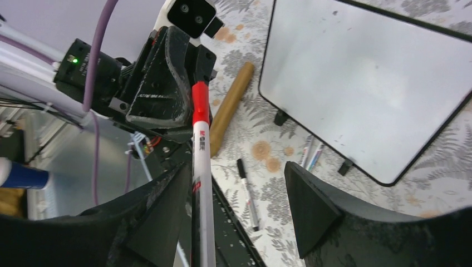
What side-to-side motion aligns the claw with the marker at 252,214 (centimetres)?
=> right by 2.8 centimetres
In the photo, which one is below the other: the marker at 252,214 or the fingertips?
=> the marker at 252,214
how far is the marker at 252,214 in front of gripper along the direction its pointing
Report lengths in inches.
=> 3.6 inches
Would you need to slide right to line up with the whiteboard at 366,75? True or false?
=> true
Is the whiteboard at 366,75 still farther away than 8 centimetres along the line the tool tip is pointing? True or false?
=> true
